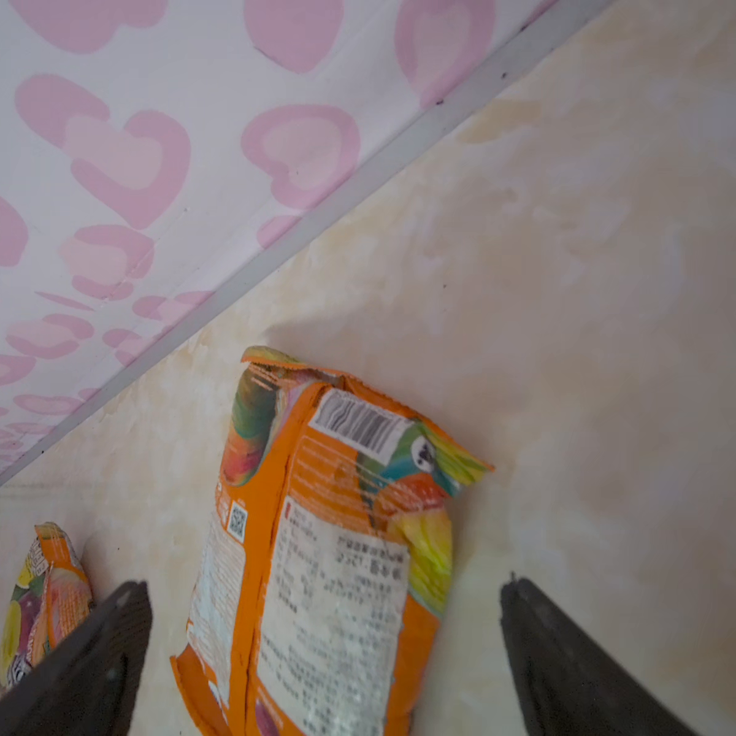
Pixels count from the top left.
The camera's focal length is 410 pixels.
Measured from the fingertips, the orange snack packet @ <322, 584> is 30 mm away.
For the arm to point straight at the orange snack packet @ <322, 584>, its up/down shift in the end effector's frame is 21 mm down.
